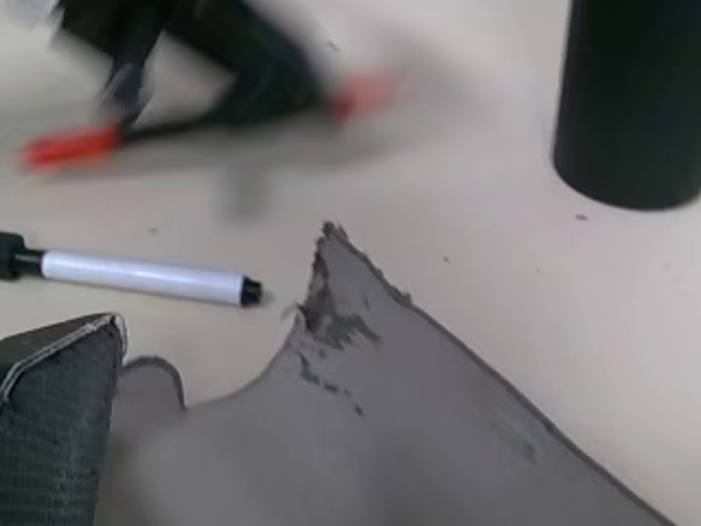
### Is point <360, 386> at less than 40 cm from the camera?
Yes

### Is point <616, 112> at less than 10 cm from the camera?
No

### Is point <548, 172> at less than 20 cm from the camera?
No

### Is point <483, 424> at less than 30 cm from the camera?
Yes

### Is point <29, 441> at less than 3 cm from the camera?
No

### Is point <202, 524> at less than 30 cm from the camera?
Yes

